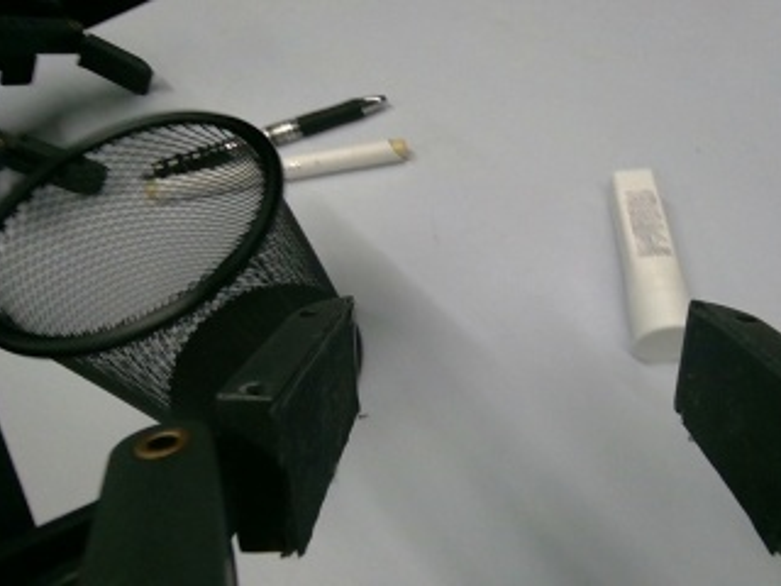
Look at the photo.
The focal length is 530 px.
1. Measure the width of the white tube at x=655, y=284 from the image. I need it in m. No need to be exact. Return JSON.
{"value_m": 0.02}
